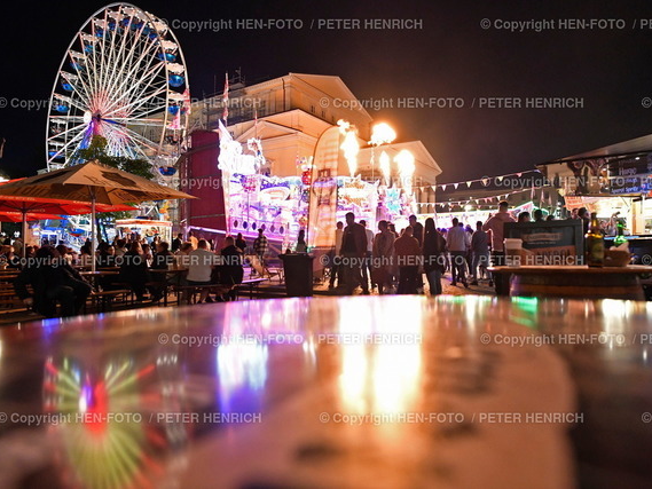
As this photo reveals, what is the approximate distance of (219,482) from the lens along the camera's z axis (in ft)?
1.03

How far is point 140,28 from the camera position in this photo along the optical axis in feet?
60.5

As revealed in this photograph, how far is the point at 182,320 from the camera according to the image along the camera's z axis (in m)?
1.16

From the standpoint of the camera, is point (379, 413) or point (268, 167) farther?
point (268, 167)

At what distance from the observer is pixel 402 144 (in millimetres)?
31058

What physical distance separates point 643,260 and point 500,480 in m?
6.73

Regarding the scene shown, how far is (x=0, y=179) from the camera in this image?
13979mm

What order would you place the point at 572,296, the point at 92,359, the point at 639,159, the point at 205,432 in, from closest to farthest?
the point at 205,432, the point at 92,359, the point at 572,296, the point at 639,159

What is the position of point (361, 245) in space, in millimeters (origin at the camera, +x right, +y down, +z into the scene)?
(704, 23, 7629)

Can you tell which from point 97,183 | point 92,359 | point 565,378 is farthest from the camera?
point 97,183

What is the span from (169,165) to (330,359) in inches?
1008

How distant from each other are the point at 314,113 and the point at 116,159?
46.5 feet

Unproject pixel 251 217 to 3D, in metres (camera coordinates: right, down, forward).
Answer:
(-2.52, -0.93, 13.38)

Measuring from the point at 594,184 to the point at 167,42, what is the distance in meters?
18.0

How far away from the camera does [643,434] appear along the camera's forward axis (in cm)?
40

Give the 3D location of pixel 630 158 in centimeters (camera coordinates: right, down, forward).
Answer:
(810, -228, 1001)

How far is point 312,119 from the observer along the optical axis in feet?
85.8

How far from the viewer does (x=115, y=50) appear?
18601mm

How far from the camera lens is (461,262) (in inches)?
341

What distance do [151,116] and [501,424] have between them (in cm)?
4242

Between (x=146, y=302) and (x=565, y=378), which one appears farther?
(x=146, y=302)

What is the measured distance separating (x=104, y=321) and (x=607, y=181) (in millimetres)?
12922

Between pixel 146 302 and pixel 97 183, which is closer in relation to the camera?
pixel 97 183
